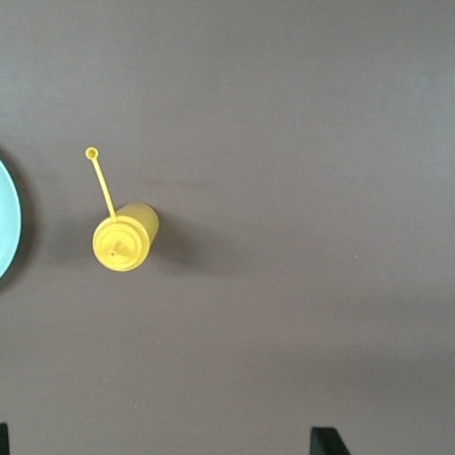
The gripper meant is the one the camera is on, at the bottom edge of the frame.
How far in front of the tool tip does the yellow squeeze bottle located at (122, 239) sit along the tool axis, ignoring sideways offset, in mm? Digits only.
268

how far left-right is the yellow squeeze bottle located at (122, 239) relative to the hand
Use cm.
4.9 left

